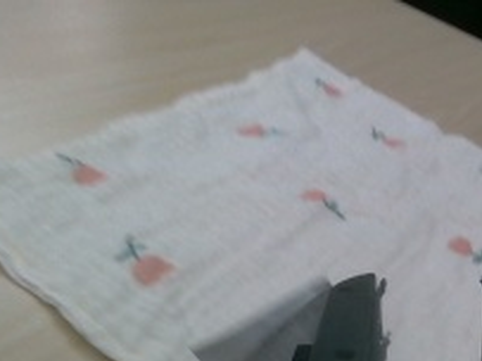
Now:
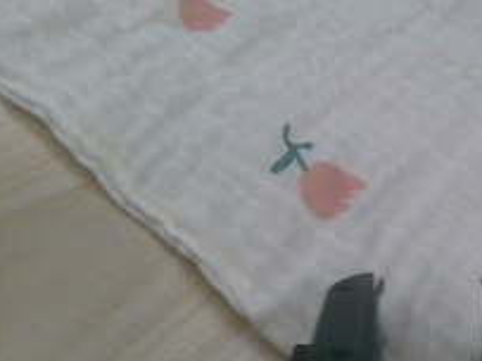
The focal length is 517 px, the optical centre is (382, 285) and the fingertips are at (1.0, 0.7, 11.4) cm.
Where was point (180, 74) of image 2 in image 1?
[67, 208]
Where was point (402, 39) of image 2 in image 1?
[220, 189]
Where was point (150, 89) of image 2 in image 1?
[45, 216]
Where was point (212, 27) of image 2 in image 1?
[93, 183]
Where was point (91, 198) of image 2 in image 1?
out of view
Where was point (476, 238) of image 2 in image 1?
[244, 296]
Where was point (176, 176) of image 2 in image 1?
[54, 262]
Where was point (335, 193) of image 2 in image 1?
[154, 271]
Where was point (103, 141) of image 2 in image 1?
[9, 243]
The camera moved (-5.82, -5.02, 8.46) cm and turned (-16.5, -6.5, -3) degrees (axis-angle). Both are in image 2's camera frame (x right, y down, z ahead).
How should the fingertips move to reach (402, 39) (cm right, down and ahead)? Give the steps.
Same point in image 1: (220, 189)
Lens distortion: small
Corrected for the turn = (220, 189) rotated by (16.5, 6.5, 3) degrees = (279, 19)
Shift in x = 279 - 402 = -123 px
Pixels from centre = 279 - 382 = -103 px
Depth = (focal length × move right - pixels from centre × move ahead) / shift = (517 × (-5.82) - (-103) × 8.46) / (-123) = (-3008.94 - (-871.38)) / (-123) = -2137.56 / (-123) = 17.4 cm
Right of the camera = (x - centre x) × depth / focal length = (402 - 382) × 17.4 / 517 = 0.7 cm
Down from the camera = (y - centre y) × depth / focal length = (39 - 285) × 17.4 / 517 = -8.3 cm
From the fingertips = (right, down, depth) - fingertips = (0.7, -8.3, 17.4) - (1.0, 0.7, 11.4) = (-0.3, -9.0, 6.0) cm
Between the fingers? no
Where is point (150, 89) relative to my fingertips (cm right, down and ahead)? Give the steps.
Same point in image 1: (45, 216)
Lens distortion: too large to triangulate
Estimated depth ≈ 14.1 cm
Right of the camera = (x - centre x) × depth / focal length = (150 - 382) × 14.1 / 517 = -6.3 cm
Down from the camera = (y - centre y) × depth / focal length = (89 - 285) × 14.1 / 517 = -5.3 cm
From the fingertips = (right, down, depth) - fingertips = (-6.3, -5.3, 14.1) - (1.0, 0.7, 11.4) = (-7.3, -6.0, 2.7) cm
Between the fingers? no
